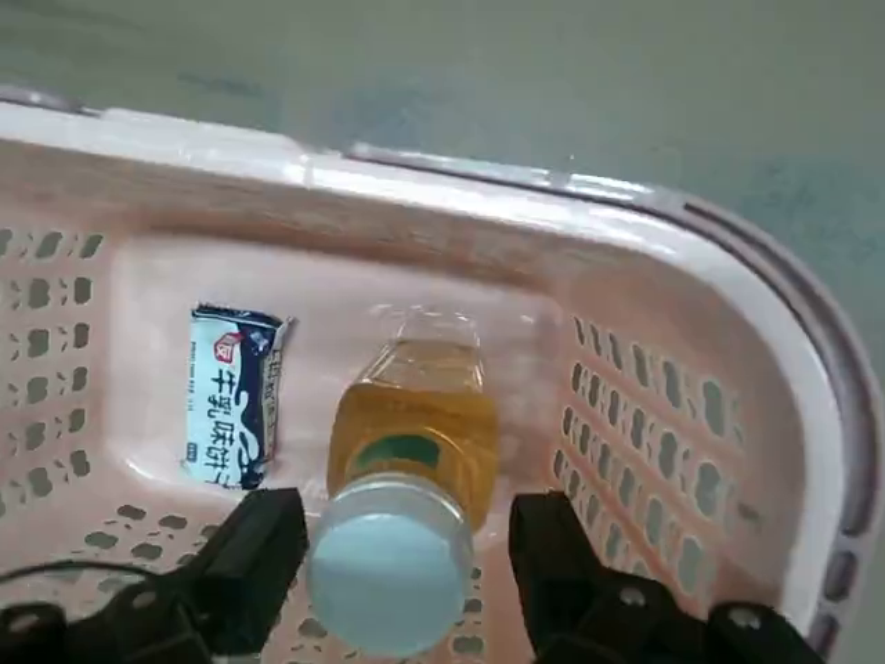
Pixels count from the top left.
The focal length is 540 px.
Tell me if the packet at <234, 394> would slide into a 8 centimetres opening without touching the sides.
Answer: yep
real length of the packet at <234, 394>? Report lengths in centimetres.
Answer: 8.8 centimetres
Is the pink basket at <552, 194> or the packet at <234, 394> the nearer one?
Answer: the pink basket
